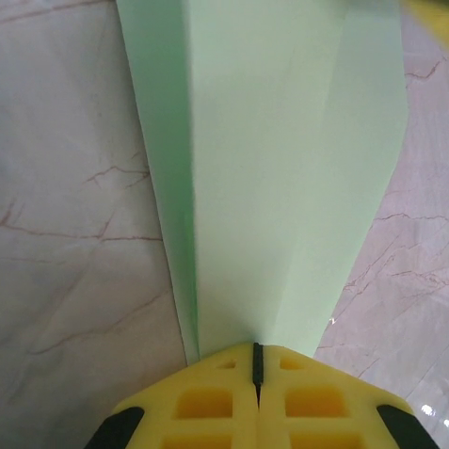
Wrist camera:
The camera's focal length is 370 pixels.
offset from gripper axis to the paper at (x=272, y=167): 0.3cm to the right, then 4.6cm up
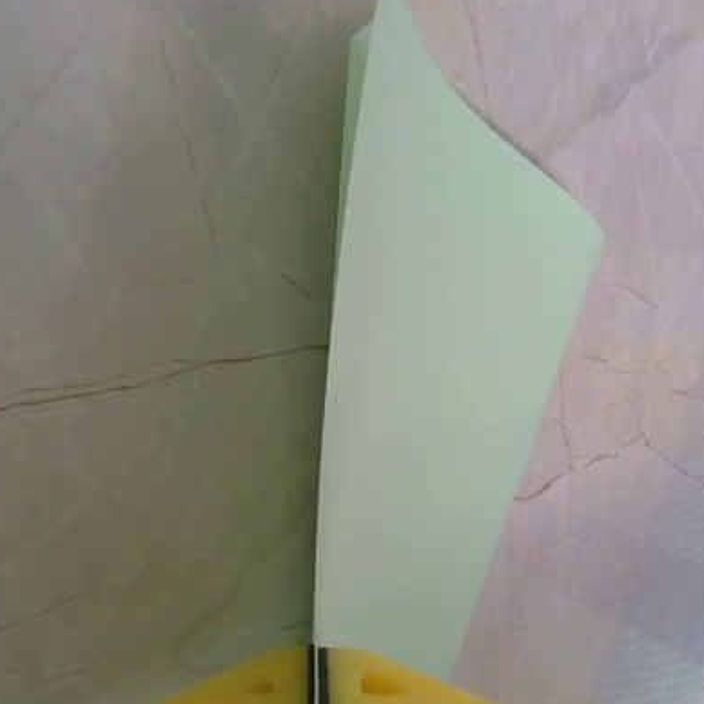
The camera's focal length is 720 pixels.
offset from gripper axis to the paper at (x=467, y=254): 2.5cm to the right, then 4.5cm up
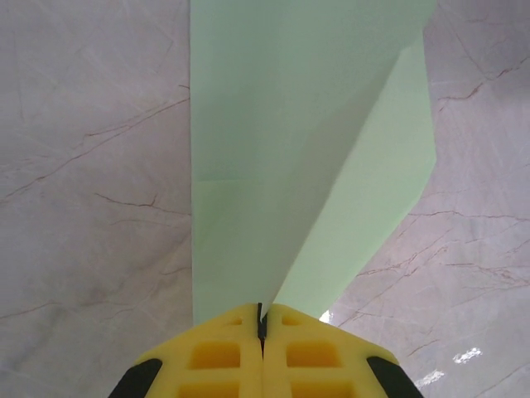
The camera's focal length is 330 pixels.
offset from gripper axis to the paper at (x=313, y=144): 1.9cm to the right, then 3.8cm up
